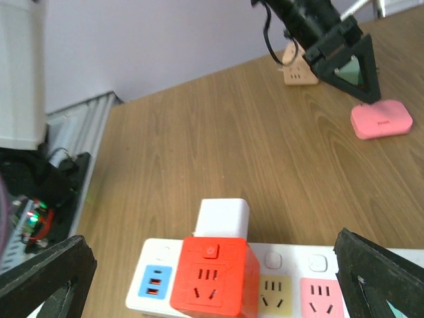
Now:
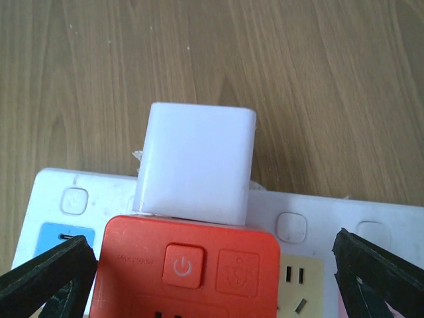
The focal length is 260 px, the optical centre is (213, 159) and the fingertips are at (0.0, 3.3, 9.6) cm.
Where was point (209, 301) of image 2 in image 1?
[219, 263]
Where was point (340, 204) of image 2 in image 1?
[299, 246]
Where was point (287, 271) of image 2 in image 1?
[272, 284]
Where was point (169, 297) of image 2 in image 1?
[204, 263]
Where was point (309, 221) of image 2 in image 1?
[282, 256]
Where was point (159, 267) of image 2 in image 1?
[201, 252]
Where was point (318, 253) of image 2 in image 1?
[288, 273]
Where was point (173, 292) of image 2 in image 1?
[206, 261]
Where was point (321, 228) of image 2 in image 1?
[289, 259]
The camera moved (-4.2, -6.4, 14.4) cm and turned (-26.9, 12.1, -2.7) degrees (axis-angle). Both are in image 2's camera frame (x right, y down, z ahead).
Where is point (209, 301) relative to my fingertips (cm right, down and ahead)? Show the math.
Same point in image 1: (219, 263)
Lens distortion: small
Without the rotation = (219, 263) rotated by (26.9, -12.1, 2.7) degrees = (162, 135)
Shift in y = 135 - 301 = -166 px
Pixels from centre = 135 - 159 = -24 px
Depth = (focal length * move down - pixels from centre * move ahead) / shift = (260 * (-6.4) - (-24) * 14.4) / (-166) = (-1664 - (-345.6)) / (-166) = -1318.4 / (-166) = 7.9 cm
Right of the camera = (x - centre x) * depth / focal length = (209 - 213) * 7.9 / 260 = -0.1 cm
Down from the camera = (y - centre y) * depth / focal length = (301 - 159) * 7.9 / 260 = 4.3 cm
Offset = (right, down, depth) - fingertips = (-0.1, 4.3, 7.9) - (0.0, 3.3, 9.6) = (-0.1, 1.0, -1.7) cm
Between the fingers? yes
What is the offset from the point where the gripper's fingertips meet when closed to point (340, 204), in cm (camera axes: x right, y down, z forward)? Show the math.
Same point in image 1: (299, 246)
Lens distortion: small
Without the rotation = (299, 246) rotated by (26.9, -12.1, 2.7) degrees = (237, 122)
Shift in x = 237 - 340 = -103 px
Pixels from centre = 237 - 213 = 24 px
Depth = (focal length * move right - pixels from centre * move ahead) / shift = (260 * (-4.2) - 24 * 14.4) / (-103) = (-1092 - 345.6) / (-103) = -1437.6 / (-103) = 14.0 cm
Right of the camera = (x - centre x) * depth / focal length = (340 - 213) * 14.0 / 260 = 6.8 cm
Down from the camera = (y - centre y) * depth / focal length = (204 - 159) * 14.0 / 260 = 2.4 cm
Offset = (right, down, depth) - fingertips = (6.8, 2.4, 14.0) - (0.0, 3.3, 9.6) = (6.8, -0.9, 4.4) cm
Between the fingers? no
